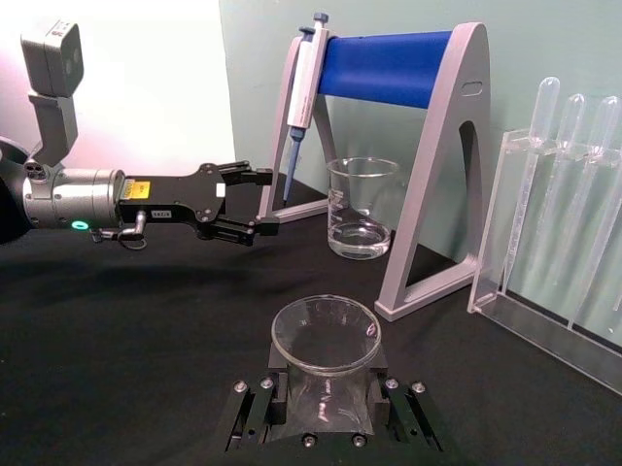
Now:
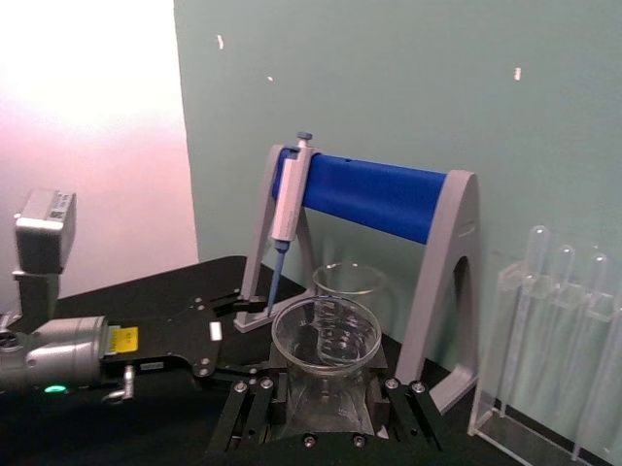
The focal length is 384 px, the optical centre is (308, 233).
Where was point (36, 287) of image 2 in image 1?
[51, 115]
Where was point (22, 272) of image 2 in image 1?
[35, 93]
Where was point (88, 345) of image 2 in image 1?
[104, 187]
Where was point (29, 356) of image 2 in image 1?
[55, 191]
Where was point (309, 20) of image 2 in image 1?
out of view
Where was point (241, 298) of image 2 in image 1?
[249, 169]
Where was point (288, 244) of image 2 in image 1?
[303, 131]
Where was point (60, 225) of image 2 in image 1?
[60, 42]
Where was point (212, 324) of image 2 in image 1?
[218, 185]
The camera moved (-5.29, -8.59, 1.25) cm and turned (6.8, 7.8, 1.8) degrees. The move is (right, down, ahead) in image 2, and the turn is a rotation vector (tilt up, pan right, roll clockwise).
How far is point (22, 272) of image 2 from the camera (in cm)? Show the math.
Same point in image 1: (35, 93)
Lens distortion: small
Corrected for the turn = (35, 93) rotated by (-6.8, -7.8, -1.8) degrees = (-44, 140)
Disparity in y = 140 - 272 = -132 px
Pixels from centre = 140 - 233 = -93 px
Depth = (focal length * move down - pixels from centre * move ahead) / disparity = (384 * (-8.59) - (-93) * 1.25) / (-132) = (-3298.56 - (-116.25)) / (-132) = -3182.31 / (-132) = 24.1 cm
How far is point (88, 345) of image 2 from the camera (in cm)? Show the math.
Same point in image 1: (104, 187)
Lens distortion: small
Corrected for the turn = (104, 187) rotated by (-6.8, -7.8, -1.8) degrees = (32, 239)
Disparity in y = 239 - 345 = -106 px
Pixels from centre = 239 - 233 = 6 px
Depth = (focal length * move down - pixels from centre * move ahead) / disparity = (384 * (-8.59) - 6 * 1.25) / (-106) = (-3298.56 - 7.5) / (-106) = -3306.06 / (-106) = 31.2 cm
